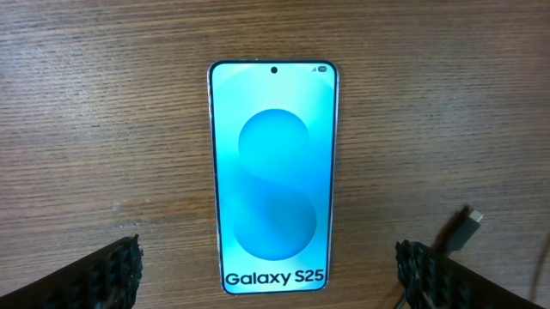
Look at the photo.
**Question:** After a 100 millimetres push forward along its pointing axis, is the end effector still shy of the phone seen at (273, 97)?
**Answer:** nope

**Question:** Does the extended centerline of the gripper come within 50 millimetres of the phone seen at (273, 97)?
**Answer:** yep

